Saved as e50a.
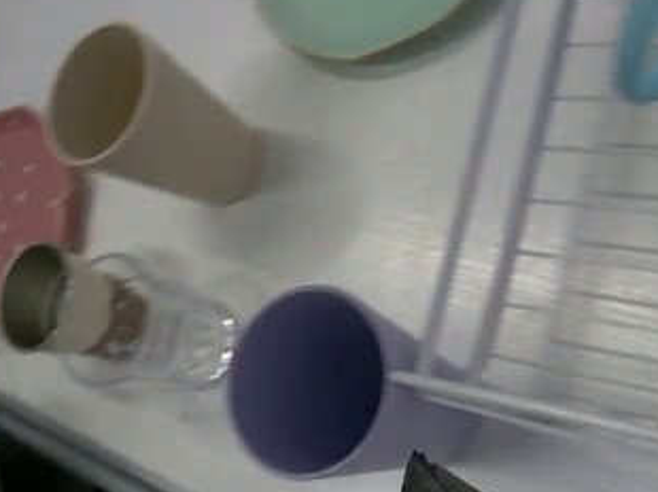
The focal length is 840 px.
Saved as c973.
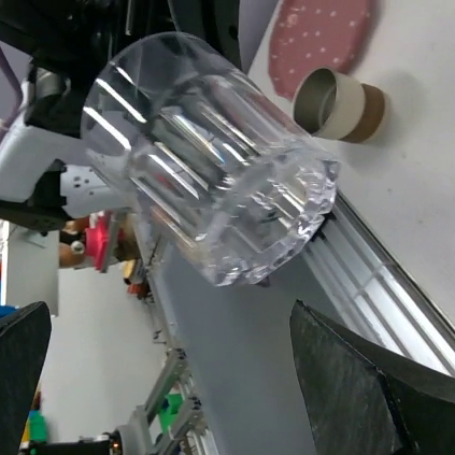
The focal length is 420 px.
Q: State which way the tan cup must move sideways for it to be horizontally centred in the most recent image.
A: left
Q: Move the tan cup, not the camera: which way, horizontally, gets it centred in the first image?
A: right
